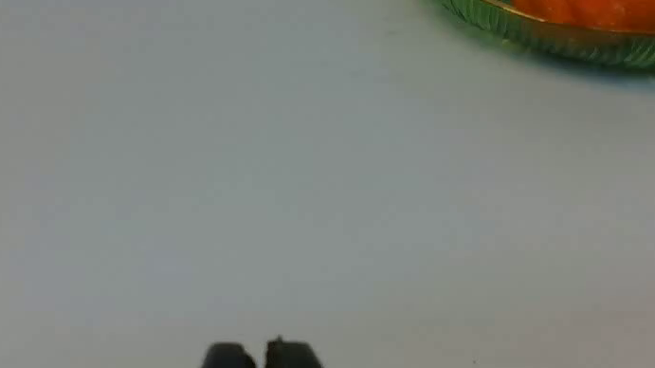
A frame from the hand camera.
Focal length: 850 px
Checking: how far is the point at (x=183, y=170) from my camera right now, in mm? 365 millimeters
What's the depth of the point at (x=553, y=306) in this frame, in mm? 299 millimeters
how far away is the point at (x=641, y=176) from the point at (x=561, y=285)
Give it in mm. 72 millimeters
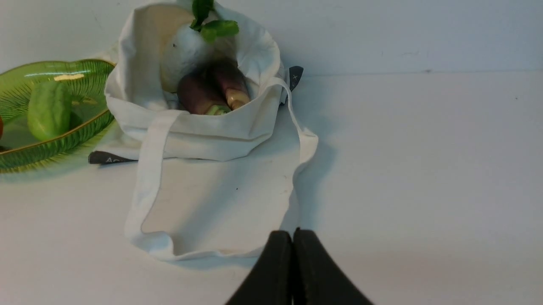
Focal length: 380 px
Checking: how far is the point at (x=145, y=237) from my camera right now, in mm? 298 millimeters
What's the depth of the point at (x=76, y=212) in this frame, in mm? 367 millimeters
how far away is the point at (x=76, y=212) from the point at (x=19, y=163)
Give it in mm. 99 millimeters
